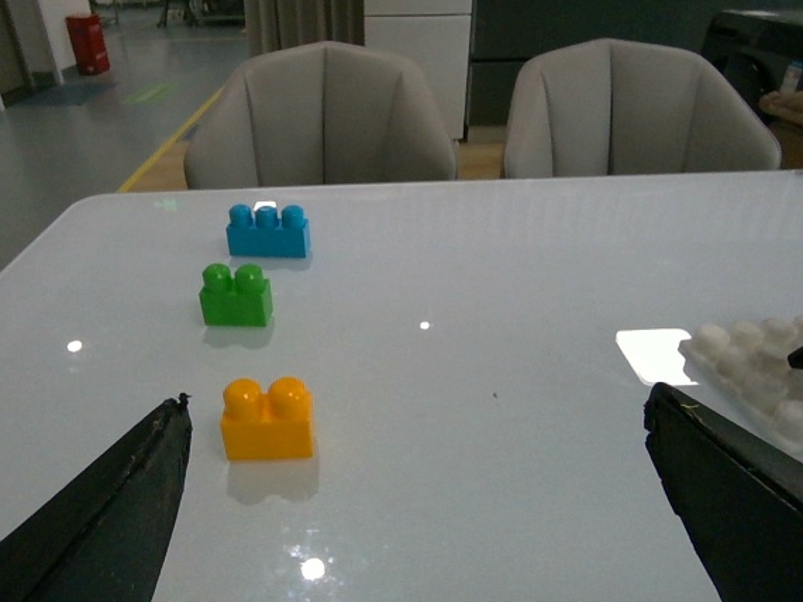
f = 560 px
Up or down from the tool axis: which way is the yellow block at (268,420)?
Down
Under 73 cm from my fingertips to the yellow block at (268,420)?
Yes
